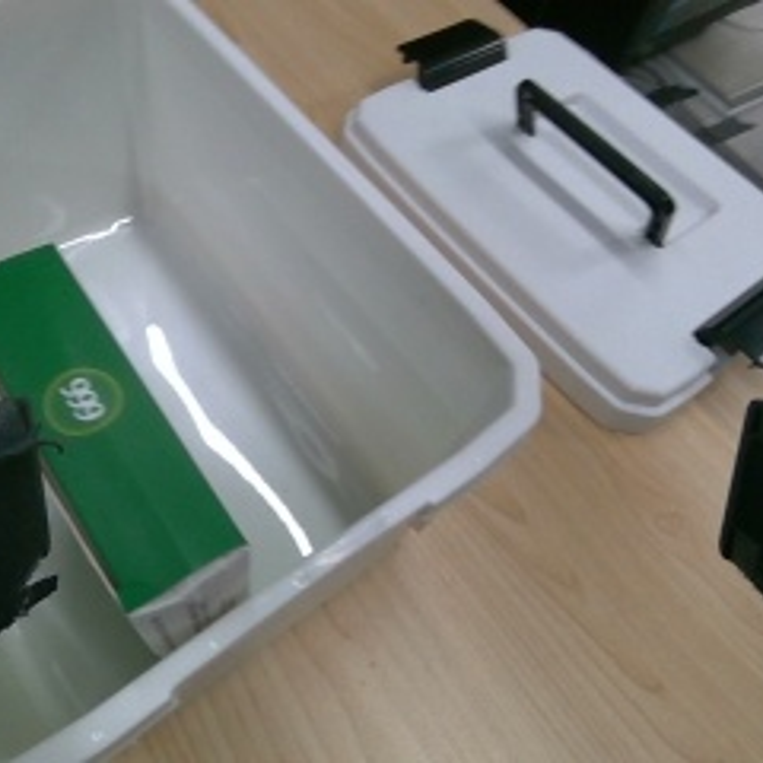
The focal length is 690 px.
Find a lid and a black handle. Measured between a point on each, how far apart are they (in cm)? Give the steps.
Lid: at (611, 230), depth ≈ 35.7 cm
Black handle: at (535, 103), depth ≈ 35.0 cm
Offset in the image plane ≈ 7.6 cm
Depth offset = 35.7 - 35.0 = 0.7 cm
Distance = √(offset in the image plane² + depth offset²) = √(7.6² + 0.7²) = 7.6 cm
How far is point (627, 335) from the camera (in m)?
0.326
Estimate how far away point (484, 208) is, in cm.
35.6
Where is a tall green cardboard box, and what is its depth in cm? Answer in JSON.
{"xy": [160, 535], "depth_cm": 13.8}
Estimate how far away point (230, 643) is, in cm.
14.6
